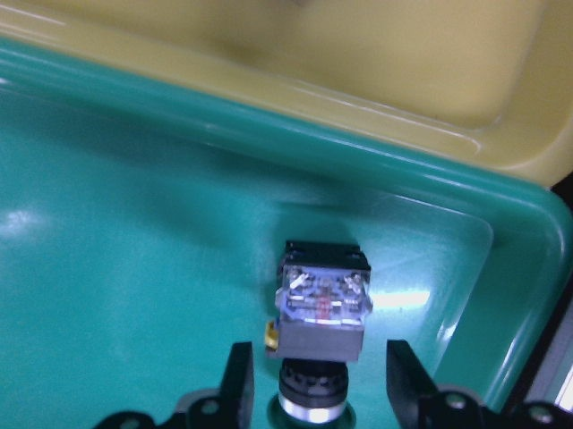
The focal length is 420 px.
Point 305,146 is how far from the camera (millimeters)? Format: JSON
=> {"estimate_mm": 148}
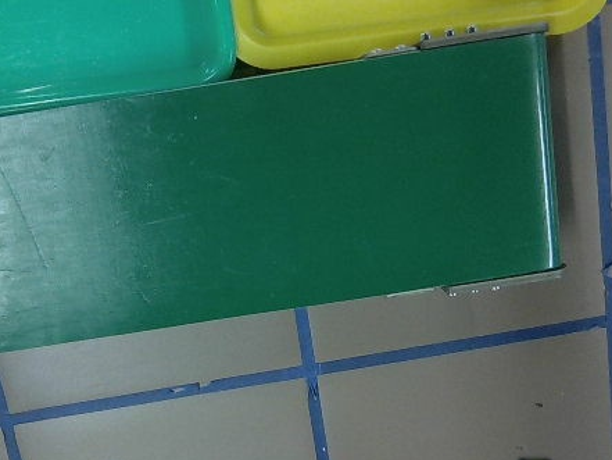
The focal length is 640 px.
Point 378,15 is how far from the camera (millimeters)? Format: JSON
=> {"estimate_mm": 461}
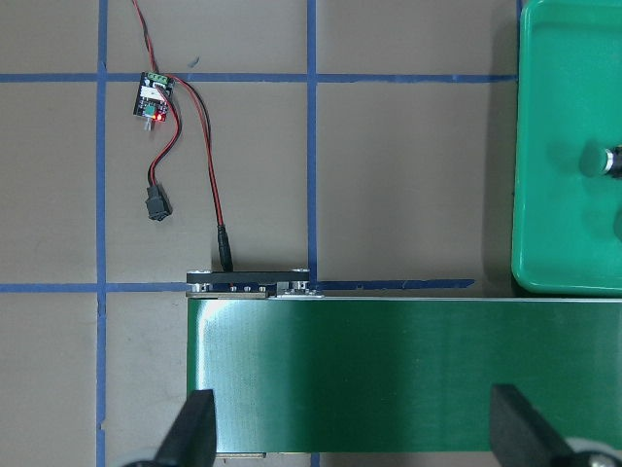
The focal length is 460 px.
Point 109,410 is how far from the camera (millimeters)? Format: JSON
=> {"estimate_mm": 506}
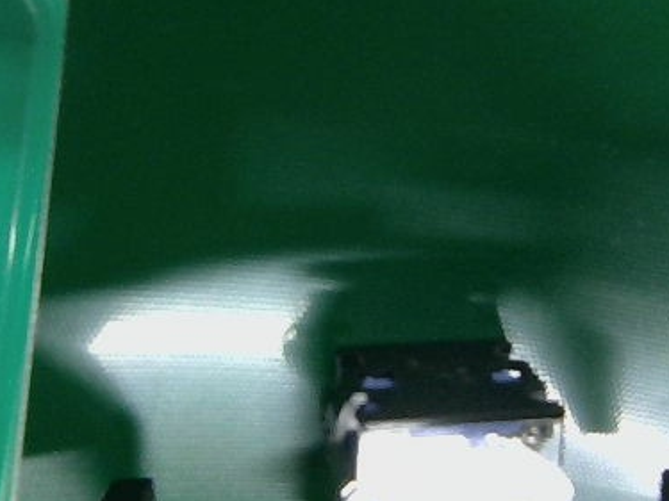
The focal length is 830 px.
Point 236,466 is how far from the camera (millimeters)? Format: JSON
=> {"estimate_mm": 152}
